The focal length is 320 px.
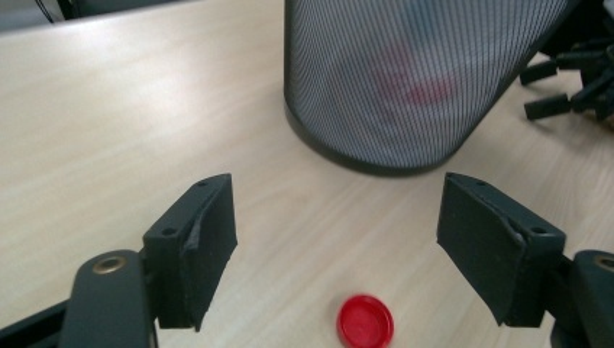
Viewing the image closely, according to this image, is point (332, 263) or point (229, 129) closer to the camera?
point (332, 263)

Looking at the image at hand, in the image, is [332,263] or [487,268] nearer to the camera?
[487,268]

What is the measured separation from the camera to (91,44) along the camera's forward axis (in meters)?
0.346

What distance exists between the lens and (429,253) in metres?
0.233

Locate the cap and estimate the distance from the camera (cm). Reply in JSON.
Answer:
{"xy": [367, 321], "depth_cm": 19.0}

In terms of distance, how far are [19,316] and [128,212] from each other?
0.077 m

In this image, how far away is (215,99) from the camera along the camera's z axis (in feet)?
1.026

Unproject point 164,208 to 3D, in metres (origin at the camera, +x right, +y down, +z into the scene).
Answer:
(-0.103, 0.024, 0.225)

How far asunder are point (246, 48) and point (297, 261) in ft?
0.926

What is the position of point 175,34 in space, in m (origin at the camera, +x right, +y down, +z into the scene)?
(-0.161, -0.172, 0.384)

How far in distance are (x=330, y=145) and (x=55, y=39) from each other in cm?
32.7

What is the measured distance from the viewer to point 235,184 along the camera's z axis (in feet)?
0.813

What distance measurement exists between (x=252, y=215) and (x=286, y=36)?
0.492ft

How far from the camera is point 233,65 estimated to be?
1.167 ft

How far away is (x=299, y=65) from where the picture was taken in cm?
25.1

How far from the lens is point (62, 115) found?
0.887 ft

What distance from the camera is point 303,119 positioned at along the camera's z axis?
277 millimetres
